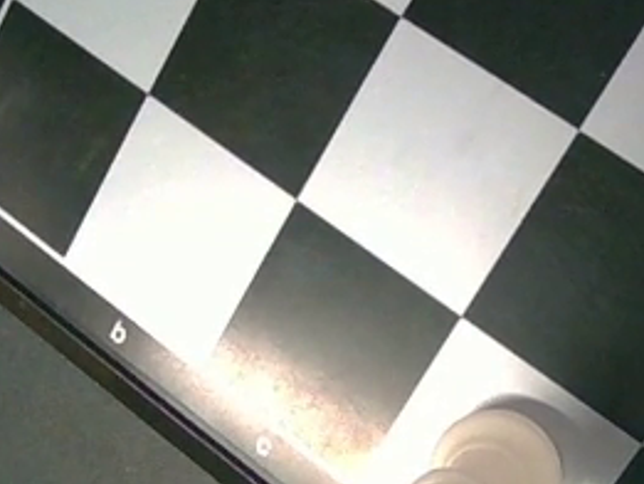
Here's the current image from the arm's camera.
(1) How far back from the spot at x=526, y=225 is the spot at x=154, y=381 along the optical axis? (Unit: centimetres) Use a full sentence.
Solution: Subtracting the depth of the spot at x=526, y=225 from that of the spot at x=154, y=381 gives 2.8 centimetres.
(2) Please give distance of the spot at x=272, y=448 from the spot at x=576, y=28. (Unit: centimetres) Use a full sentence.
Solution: distance from the spot at x=272, y=448 to the spot at x=576, y=28 is roughly 7.8 centimetres
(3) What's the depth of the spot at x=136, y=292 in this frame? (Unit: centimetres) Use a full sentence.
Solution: The spot at x=136, y=292 sits 16.4 centimetres from the camera.
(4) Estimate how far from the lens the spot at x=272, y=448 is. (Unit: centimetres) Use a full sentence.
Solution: The depth of the spot at x=272, y=448 is 15.4 centimetres.
